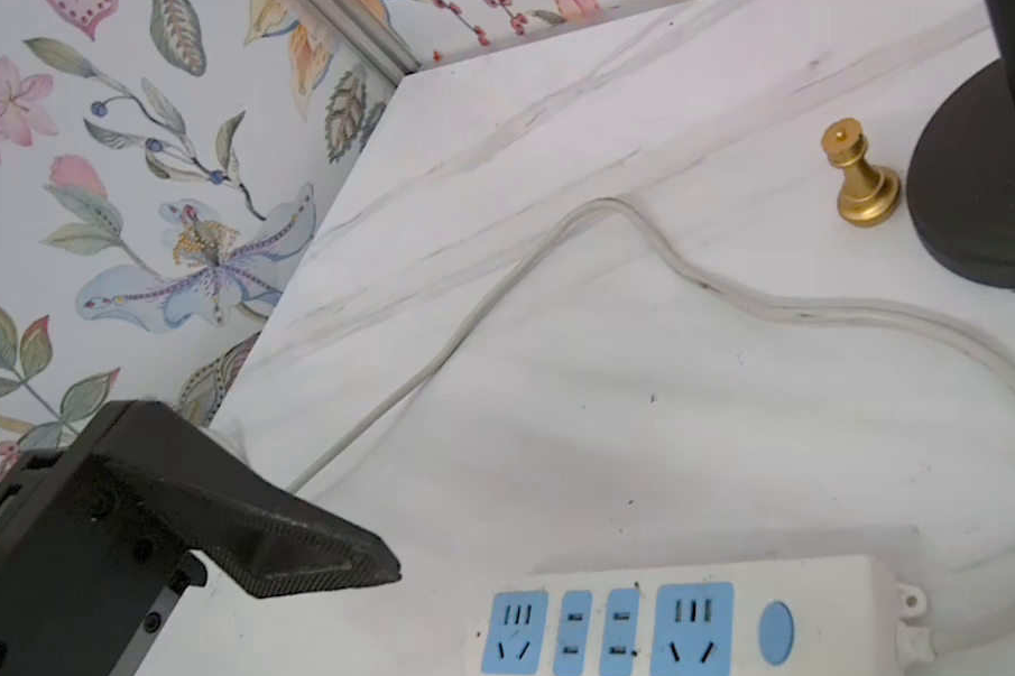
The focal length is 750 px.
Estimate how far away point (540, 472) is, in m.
0.41
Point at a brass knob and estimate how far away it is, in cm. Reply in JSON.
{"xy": [873, 183], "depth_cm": 33.9}
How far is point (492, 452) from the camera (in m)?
0.44
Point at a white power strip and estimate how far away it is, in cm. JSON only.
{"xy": [760, 636], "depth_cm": 26.5}
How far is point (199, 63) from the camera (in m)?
0.70
